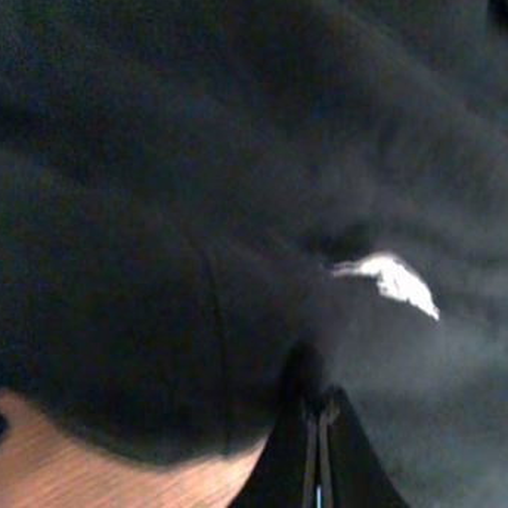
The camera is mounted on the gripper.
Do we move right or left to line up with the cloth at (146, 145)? left
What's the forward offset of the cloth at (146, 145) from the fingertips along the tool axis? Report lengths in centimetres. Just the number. 5.6
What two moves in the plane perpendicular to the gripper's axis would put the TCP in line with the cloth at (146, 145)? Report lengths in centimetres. left by 4.7, then up by 3.9
